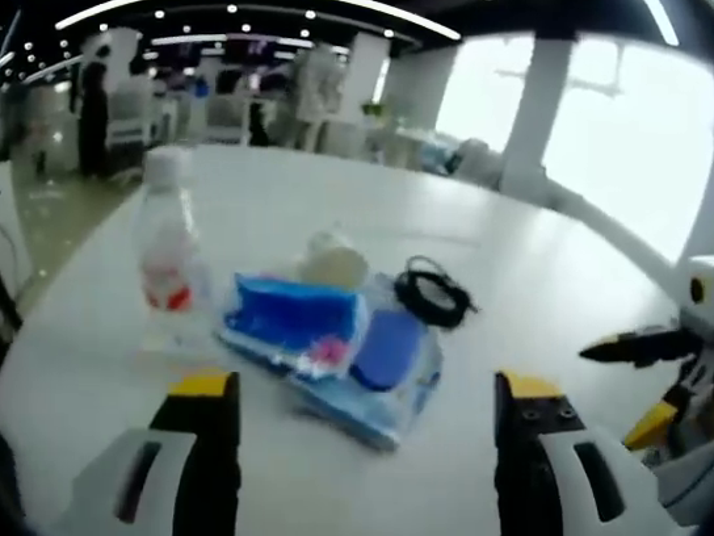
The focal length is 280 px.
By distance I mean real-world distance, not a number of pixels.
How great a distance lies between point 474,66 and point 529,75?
4.045ft

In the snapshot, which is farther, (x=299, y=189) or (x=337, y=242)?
(x=299, y=189)

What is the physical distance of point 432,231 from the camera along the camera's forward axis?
0.586m

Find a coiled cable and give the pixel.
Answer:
(428, 293)

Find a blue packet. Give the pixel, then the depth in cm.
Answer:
(293, 323), 24.1 cm

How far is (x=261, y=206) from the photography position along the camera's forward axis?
19.63 inches

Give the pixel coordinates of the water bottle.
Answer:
(167, 263)

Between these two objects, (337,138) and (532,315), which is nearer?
(532,315)

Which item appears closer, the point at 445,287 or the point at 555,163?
the point at 445,287

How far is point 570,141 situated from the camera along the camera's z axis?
1883 mm

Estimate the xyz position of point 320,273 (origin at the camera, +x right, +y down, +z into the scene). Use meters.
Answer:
(-0.039, 0.006, 0.301)

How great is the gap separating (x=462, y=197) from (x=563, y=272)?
47.7 cm

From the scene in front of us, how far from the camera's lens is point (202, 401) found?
0.076 m

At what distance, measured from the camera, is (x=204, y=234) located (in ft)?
1.236

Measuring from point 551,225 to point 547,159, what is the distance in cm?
173.8

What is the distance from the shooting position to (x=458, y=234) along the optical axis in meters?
0.613

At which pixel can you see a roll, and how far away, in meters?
(332,264), 0.301 meters

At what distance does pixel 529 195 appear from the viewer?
56.66 inches

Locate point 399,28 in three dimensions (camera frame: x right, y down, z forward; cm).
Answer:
(78.1, -447.6, 373.9)

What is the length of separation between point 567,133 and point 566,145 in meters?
0.128

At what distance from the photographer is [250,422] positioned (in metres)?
0.181
